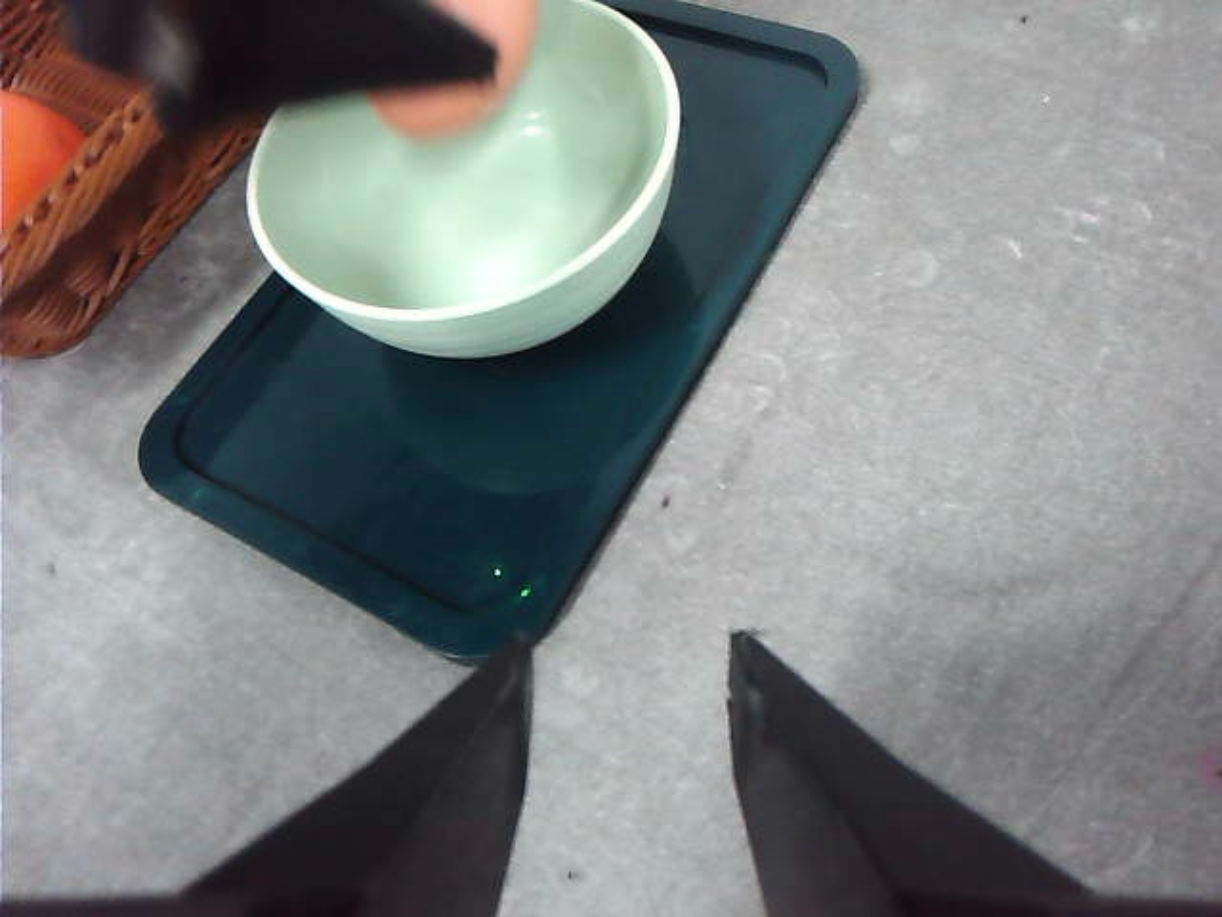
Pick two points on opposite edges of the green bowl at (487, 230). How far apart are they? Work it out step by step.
Real span ≈ 12.2 cm
Edges: (286, 281), (680, 114)
Span in pixels = sqrt((680 - 286)^2 + (281 - 114)^2) = 428 px
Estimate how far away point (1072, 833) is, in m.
0.212
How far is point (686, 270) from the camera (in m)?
0.299
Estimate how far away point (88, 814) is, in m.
0.248
